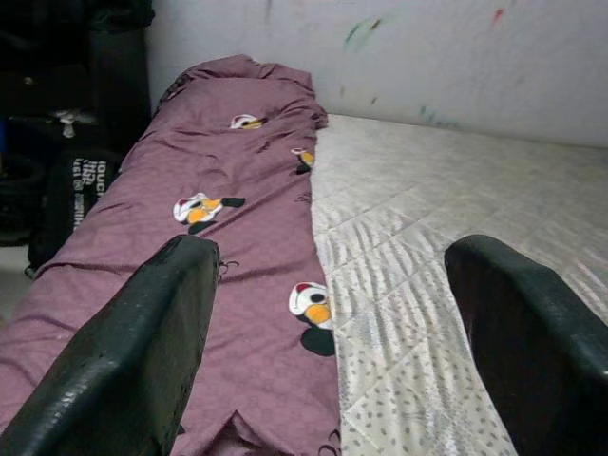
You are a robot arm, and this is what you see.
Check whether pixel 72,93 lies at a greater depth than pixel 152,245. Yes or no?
yes
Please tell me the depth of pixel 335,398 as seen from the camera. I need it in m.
0.470
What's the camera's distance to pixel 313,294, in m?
0.600
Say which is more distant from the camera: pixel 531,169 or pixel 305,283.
pixel 531,169
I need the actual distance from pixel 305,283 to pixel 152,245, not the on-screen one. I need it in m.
0.266
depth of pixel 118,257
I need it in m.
0.611
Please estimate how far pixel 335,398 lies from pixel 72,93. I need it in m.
0.980
